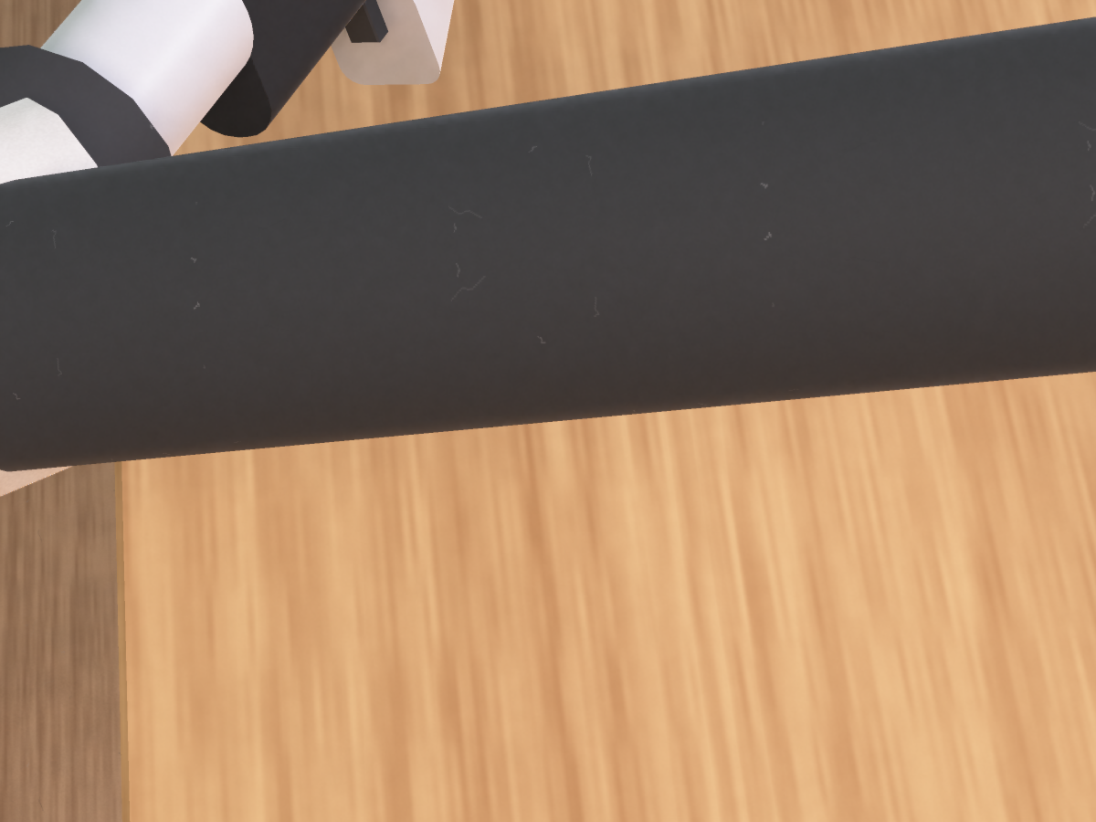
how far apart point column 783, row 657 and point column 668, row 688
Report lengths in millimetres.
32 mm
Tell me the distance between the camera and point column 314, row 31.
[1] 1829 mm
[2] 1005 mm
[2]
Tell me: point column 668, row 688 or point column 466, row 152, which is nearer the camera?
[1] point column 668, row 688
[2] point column 466, row 152
[2]
